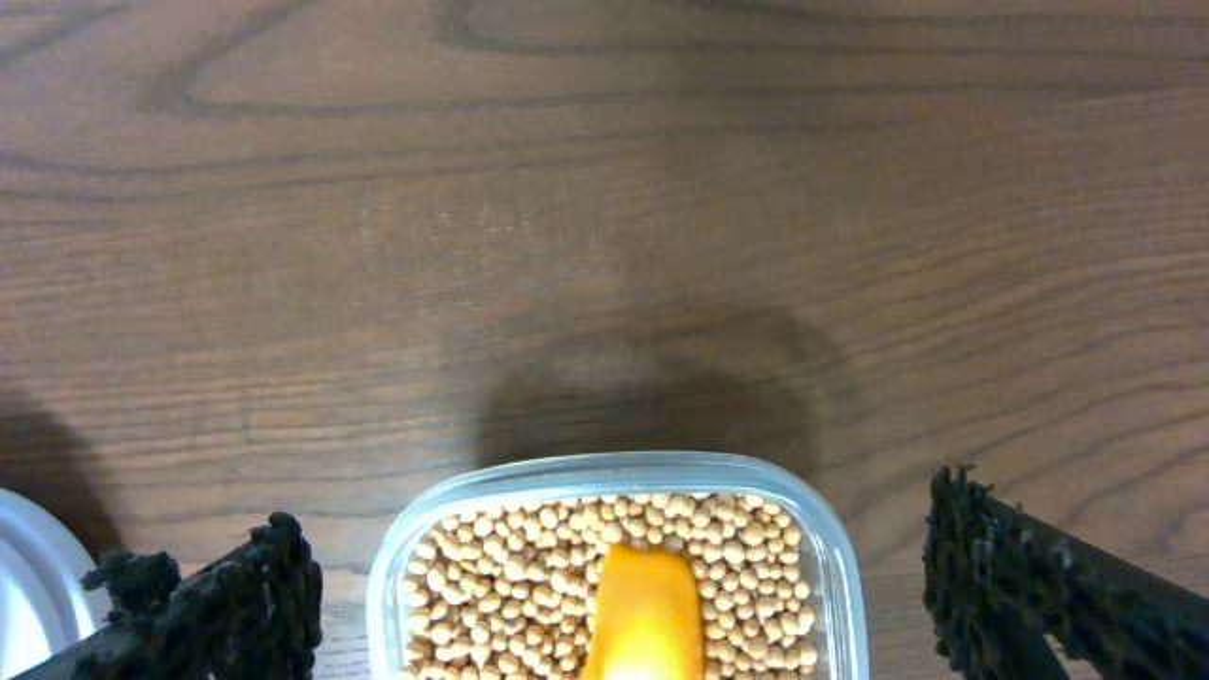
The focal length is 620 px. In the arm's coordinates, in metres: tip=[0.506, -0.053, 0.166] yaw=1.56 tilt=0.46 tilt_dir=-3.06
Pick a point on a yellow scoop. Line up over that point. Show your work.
Yellow scoop: at (648, 620)
Spot straight below the gripper: (615, 451)
Offset right in the picture ~ 0.011 m
Offset up in the picture ~ -0.050 m
Picture right, in the arm's axes = (cos(yaw), sin(yaw)) = (cos(1.56), sin(1.56)) = (0.011, 1.000)
Picture up, in the arm's axes = (-sin(yaw), cos(yaw)) = (-1.000, 0.011)
Move = offset right * picture right + offset up * picture up = 0.011 * (0.011, 1.000) + (-0.050) * (-1.000, 0.011) = (0.050, 0.010) m
New position = tip + move = (0.506, -0.053) + (0.050, 0.010) = (0.556, -0.043) m
Length of the move = sqrt(0.050**2 + 0.010**2) = 0.051 m
Lined up before the move (within 0.02 m)? 0.051 >= 0.02, so no
